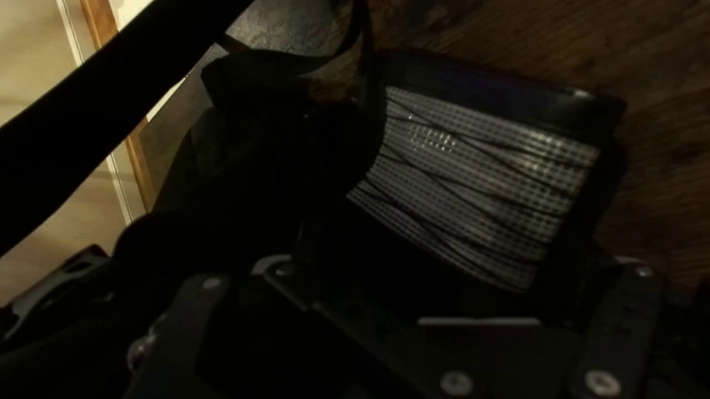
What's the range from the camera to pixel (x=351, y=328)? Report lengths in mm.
~85 millimeters
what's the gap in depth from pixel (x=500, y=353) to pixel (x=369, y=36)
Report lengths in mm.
~137 millimeters
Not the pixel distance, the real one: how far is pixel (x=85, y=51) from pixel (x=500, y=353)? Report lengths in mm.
~2932 millimeters
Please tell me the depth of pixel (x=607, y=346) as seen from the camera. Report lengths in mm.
~79 millimeters
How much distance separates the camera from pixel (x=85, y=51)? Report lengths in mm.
~2366 millimeters
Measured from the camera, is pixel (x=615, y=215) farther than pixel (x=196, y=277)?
Yep
